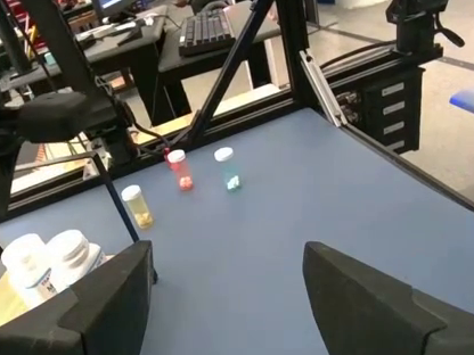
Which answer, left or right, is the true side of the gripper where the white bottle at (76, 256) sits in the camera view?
Left.
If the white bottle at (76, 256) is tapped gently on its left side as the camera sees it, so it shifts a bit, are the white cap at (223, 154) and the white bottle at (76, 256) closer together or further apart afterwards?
Closer together.
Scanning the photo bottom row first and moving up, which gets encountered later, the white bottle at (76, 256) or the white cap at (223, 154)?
The white cap.
